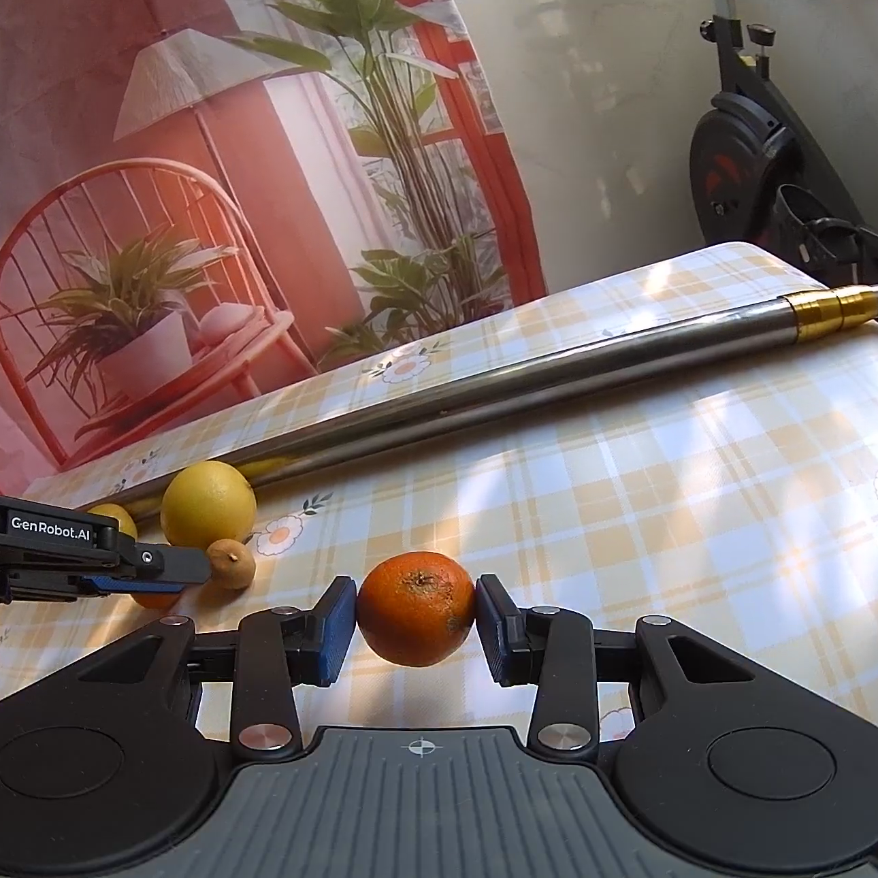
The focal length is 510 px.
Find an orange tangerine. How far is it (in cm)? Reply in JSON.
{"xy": [418, 607], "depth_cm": 12.8}
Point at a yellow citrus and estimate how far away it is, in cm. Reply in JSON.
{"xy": [208, 505], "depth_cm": 26.2}
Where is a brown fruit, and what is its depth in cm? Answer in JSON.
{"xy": [232, 565], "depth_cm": 24.9}
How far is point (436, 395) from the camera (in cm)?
27.9
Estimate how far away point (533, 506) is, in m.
0.231
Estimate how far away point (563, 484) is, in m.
0.234
